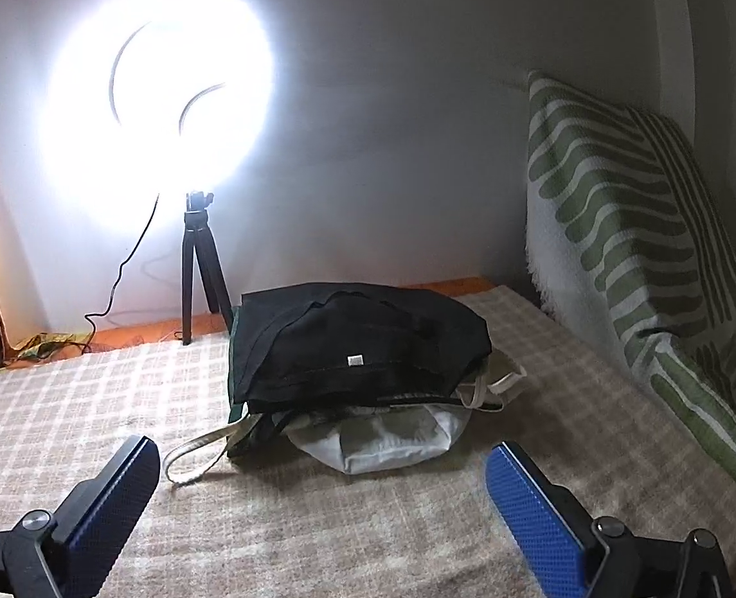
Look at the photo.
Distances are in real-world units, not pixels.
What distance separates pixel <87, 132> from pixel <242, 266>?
approx. 318 mm
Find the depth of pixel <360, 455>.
approx. 321 mm
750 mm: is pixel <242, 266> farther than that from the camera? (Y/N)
N
